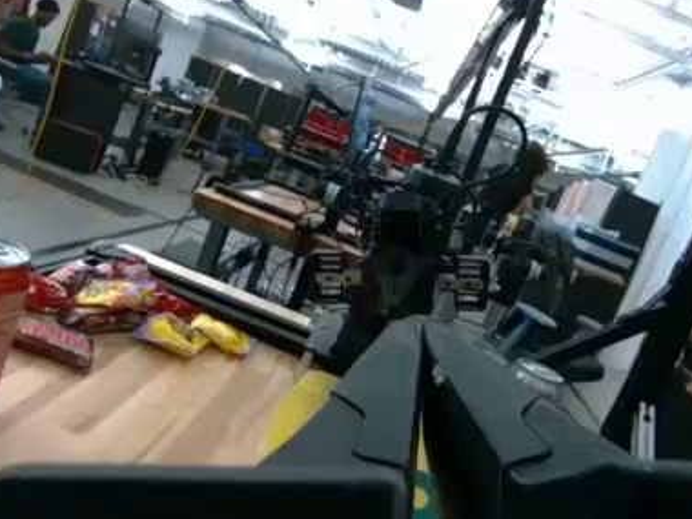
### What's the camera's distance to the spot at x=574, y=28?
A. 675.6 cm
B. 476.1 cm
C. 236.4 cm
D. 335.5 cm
B

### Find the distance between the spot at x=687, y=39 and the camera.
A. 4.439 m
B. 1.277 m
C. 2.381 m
A

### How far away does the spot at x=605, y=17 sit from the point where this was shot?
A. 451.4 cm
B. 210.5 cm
A

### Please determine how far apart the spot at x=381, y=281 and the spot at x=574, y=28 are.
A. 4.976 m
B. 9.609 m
A

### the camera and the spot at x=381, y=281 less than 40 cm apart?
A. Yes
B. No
B

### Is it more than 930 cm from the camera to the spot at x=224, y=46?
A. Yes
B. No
B

